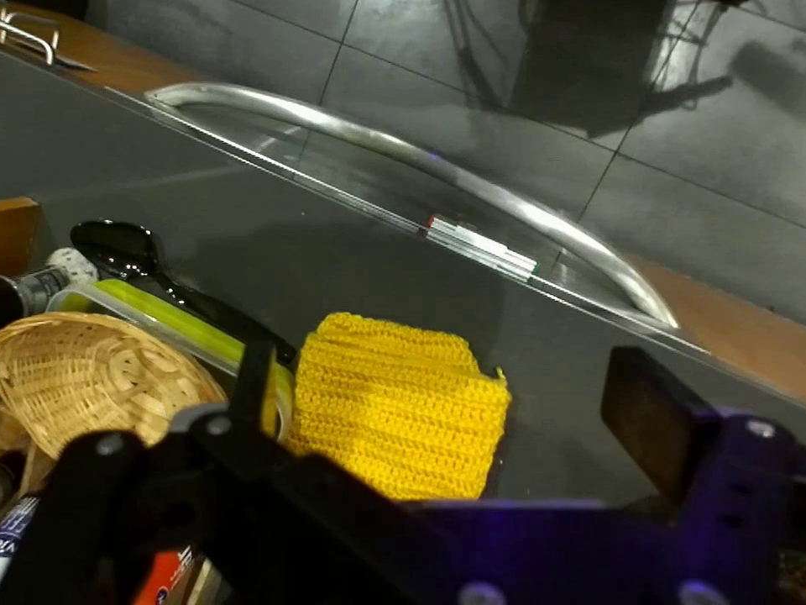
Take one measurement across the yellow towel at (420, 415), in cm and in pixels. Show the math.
Physical size ≈ 17.0 cm
Opposite edges: (296, 390), (501, 432)
Size in pixels = sqrt((501 - 296)^2 + (432 - 390)^2) = 209 px
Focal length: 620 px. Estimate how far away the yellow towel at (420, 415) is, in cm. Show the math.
Distance from the camera = focal length * physical size / size in pixels = 620 * 17.0 / 209 = 50.4 cm
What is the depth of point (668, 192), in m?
1.20
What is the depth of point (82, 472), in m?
0.10
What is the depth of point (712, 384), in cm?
47.1
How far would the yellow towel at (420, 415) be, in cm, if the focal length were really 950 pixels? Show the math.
Distance from the camera = focal length * physical size / size in pixels = 950 * 17.0 / 209 = 77.3 cm
